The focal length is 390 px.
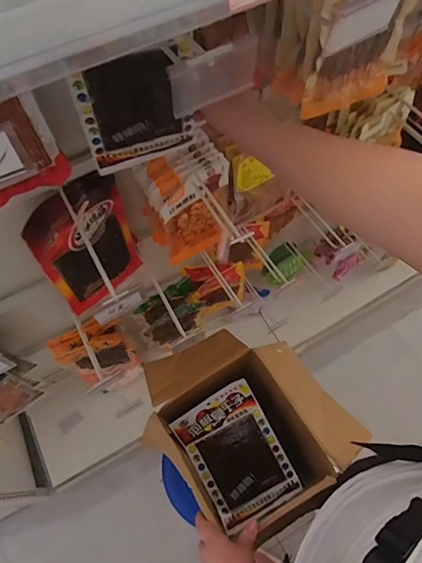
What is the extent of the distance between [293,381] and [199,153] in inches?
18.42

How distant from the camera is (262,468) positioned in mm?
777

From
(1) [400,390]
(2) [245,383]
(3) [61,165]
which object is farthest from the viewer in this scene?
(1) [400,390]

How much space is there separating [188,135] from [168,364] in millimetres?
425

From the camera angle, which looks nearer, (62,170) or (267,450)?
(62,170)

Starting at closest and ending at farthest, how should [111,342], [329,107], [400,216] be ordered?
1. [400,216]
2. [329,107]
3. [111,342]

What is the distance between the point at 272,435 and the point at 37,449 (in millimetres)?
940

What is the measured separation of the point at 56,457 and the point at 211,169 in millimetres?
1143

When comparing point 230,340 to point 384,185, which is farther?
point 230,340

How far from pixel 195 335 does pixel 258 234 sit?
373mm

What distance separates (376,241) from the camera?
1.365 feet

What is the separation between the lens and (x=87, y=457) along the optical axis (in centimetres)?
135.5

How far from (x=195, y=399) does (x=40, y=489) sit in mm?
921

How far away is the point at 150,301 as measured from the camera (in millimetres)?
949

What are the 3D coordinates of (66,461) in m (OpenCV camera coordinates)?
(-0.497, 0.616, 1.339)

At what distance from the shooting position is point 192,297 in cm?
101.3

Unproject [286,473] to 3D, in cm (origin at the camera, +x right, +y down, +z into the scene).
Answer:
(15.0, 37.8, 77.4)

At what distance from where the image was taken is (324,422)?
2.321 ft

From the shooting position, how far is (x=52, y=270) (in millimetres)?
729

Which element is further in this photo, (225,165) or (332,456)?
(225,165)

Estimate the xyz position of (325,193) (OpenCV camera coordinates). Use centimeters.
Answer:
(13.1, -10.0, 44.5)

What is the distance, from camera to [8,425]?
128.5 centimetres

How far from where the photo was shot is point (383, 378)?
1687 millimetres
